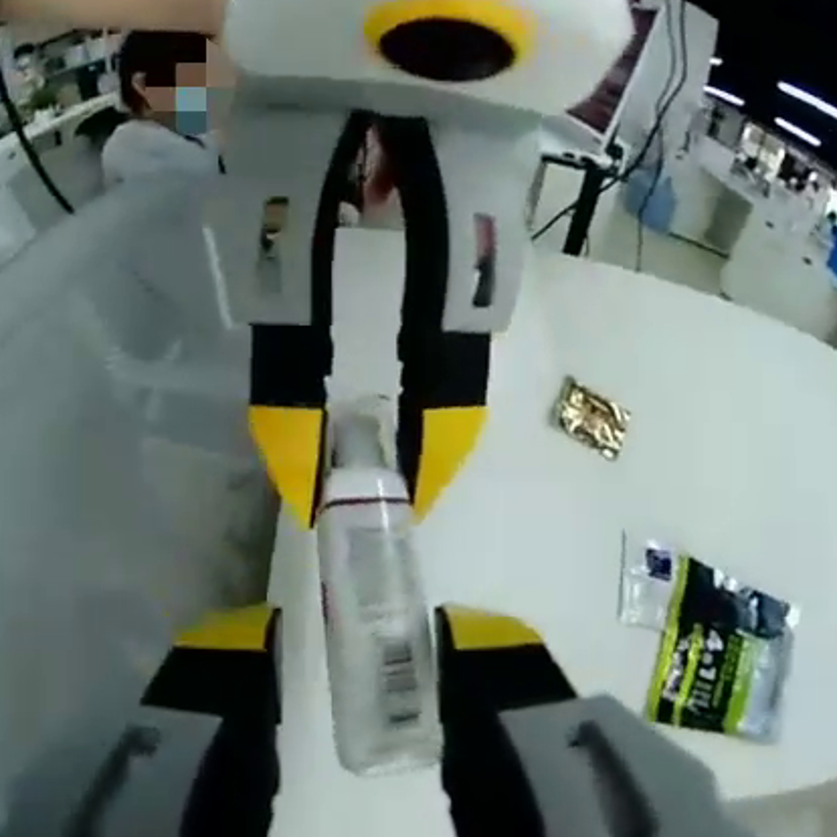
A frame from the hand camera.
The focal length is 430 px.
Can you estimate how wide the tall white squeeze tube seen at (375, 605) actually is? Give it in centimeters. 2.8 centimeters.
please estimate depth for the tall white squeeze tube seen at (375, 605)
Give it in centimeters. 10.7 centimeters.
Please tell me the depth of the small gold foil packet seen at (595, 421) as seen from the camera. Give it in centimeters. 29.1 centimeters.
